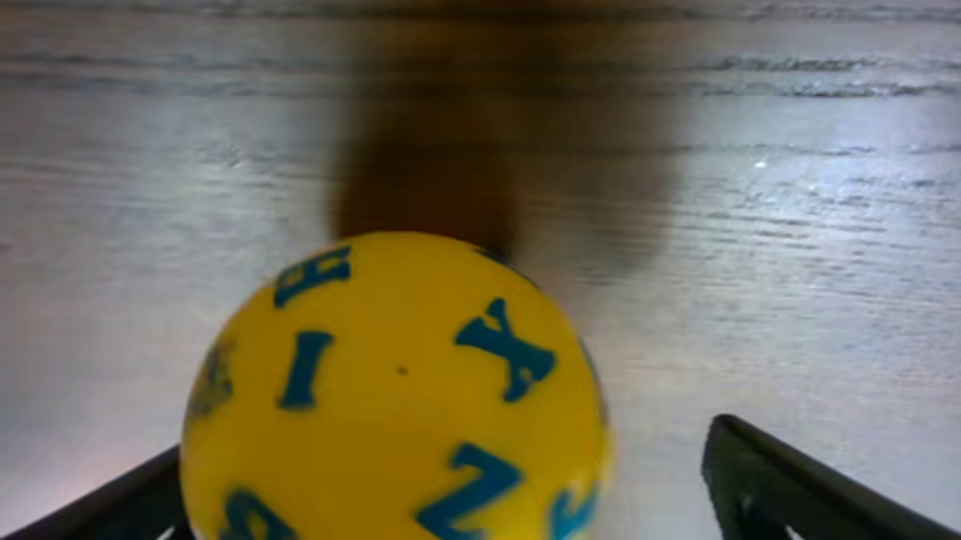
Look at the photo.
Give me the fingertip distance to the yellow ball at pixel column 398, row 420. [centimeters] The fingertips are 4.0 centimeters from the yellow ball at pixel column 398, row 420.
